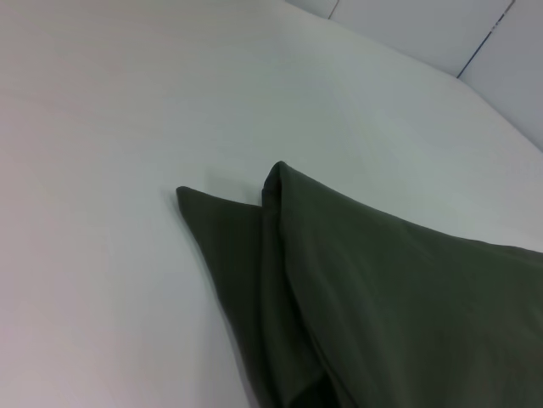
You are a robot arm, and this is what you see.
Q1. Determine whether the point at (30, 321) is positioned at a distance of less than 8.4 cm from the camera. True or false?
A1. False.

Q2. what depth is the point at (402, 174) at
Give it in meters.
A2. About 0.55 m.

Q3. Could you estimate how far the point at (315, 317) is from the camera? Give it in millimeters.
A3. Depth: 278 mm.

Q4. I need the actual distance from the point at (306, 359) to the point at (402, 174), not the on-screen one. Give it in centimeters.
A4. 33 cm

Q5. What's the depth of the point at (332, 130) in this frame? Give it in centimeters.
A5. I'd estimate 55 cm.

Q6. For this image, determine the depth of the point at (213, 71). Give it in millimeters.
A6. Maybe 515 mm.

